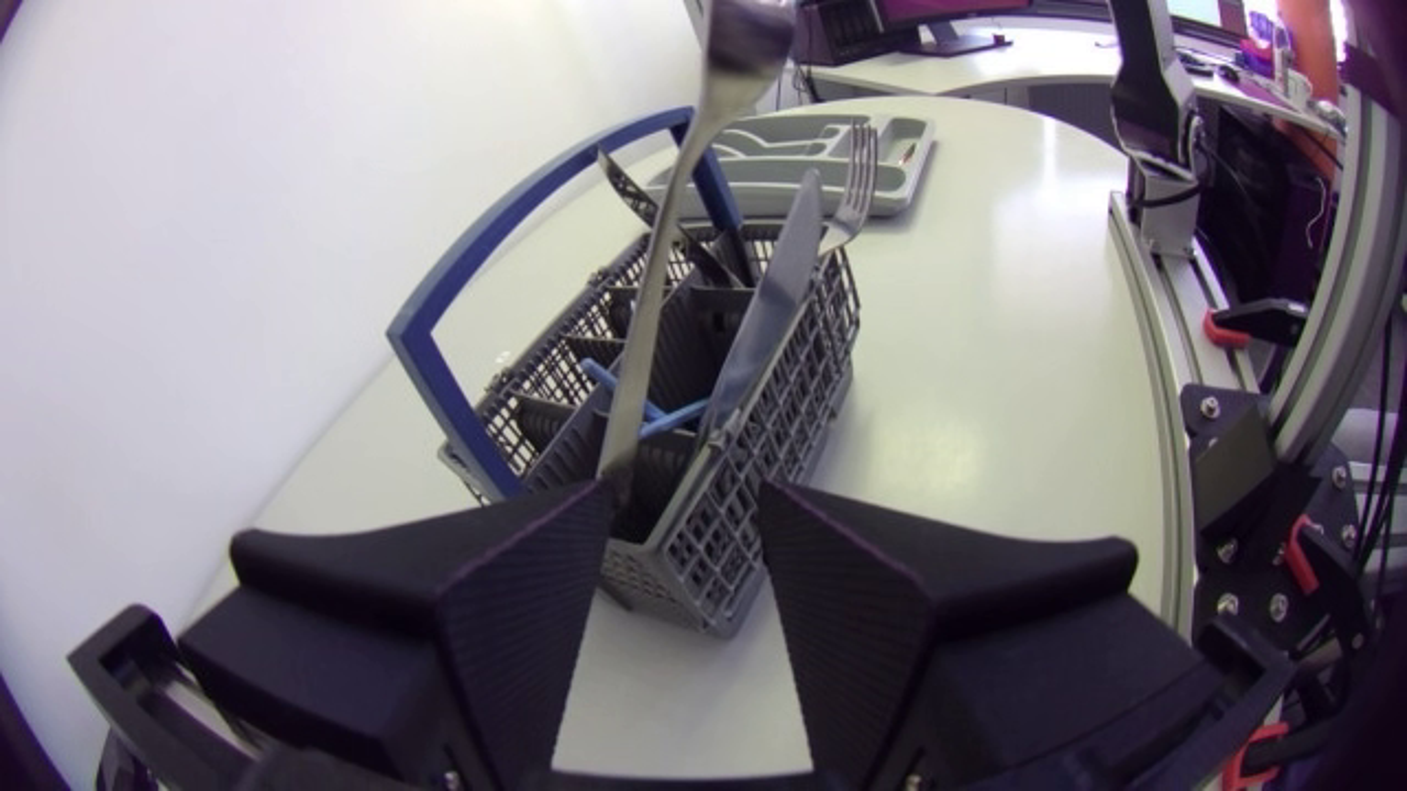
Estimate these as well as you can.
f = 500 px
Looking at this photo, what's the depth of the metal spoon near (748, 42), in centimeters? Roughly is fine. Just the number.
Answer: 8
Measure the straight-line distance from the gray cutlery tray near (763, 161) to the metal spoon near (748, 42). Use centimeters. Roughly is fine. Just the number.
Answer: 56
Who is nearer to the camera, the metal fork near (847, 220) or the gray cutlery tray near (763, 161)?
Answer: metal fork
